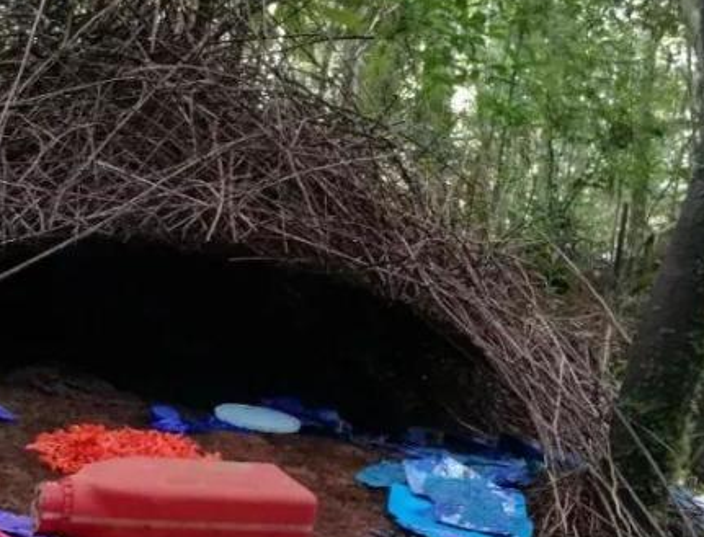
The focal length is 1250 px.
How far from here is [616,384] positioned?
5.25m

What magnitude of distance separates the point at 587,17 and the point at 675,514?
5.89m

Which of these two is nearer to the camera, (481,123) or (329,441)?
(329,441)

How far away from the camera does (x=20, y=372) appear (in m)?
5.24

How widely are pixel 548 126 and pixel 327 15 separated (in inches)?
127

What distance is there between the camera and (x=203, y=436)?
4.92 m

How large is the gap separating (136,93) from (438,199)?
1.39 meters

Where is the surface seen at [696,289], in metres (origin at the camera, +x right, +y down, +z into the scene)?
(1.12, 0.07, 4.03)

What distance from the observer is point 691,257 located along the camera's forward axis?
4.04m

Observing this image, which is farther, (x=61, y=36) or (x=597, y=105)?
(x=597, y=105)

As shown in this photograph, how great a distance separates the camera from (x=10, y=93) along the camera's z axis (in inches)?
196

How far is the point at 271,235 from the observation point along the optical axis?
16.1 ft

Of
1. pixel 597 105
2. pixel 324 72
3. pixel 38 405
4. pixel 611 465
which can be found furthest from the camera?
pixel 597 105

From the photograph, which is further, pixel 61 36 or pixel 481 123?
pixel 481 123

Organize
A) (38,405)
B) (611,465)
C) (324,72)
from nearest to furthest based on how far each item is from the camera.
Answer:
(611,465) < (38,405) < (324,72)

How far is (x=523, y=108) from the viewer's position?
8626 mm

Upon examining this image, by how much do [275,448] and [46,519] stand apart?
5.30ft

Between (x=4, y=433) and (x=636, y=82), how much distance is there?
624 centimetres

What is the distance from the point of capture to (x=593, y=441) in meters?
4.39

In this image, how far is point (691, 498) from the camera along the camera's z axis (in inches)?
187

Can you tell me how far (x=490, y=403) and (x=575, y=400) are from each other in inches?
41.7

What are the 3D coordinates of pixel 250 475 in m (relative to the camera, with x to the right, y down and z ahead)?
(-0.31, 0.63, 3.75)

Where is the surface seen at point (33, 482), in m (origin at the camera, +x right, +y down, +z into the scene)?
(-1.04, 0.70, 4.03)
